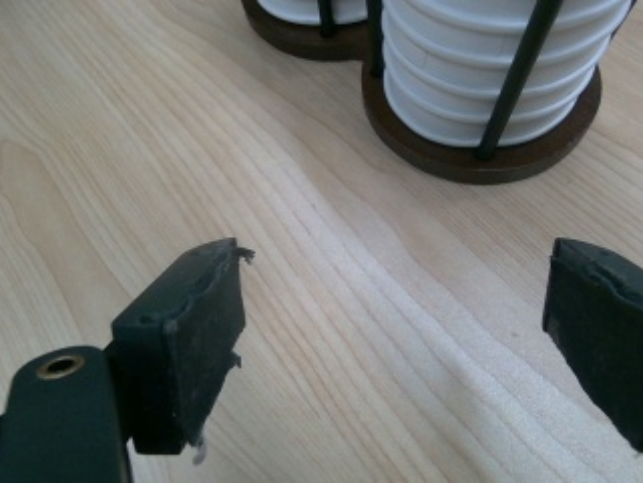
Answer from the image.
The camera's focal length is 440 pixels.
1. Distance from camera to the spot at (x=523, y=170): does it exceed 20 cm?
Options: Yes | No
No
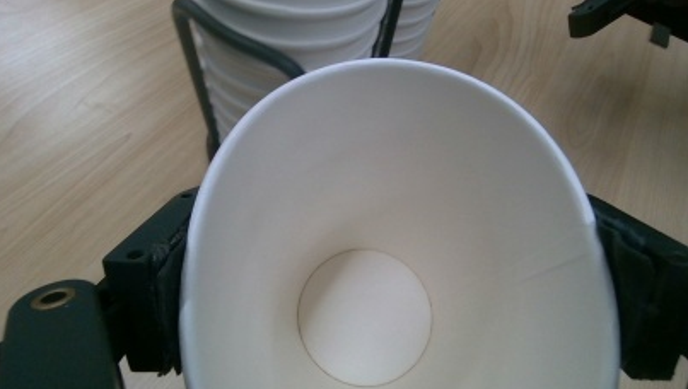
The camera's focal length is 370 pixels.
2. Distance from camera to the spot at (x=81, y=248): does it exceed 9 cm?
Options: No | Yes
Yes
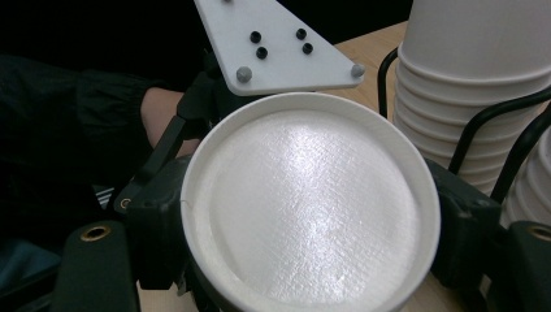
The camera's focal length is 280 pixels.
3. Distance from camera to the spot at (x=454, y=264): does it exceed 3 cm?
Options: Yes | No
Yes
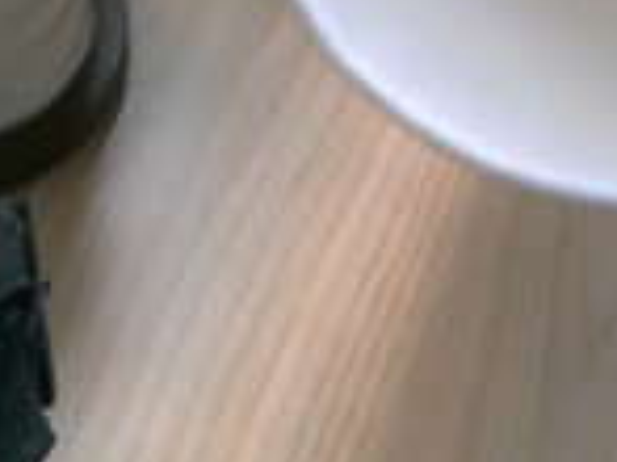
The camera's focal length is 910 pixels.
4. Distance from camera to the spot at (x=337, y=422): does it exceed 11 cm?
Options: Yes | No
Yes
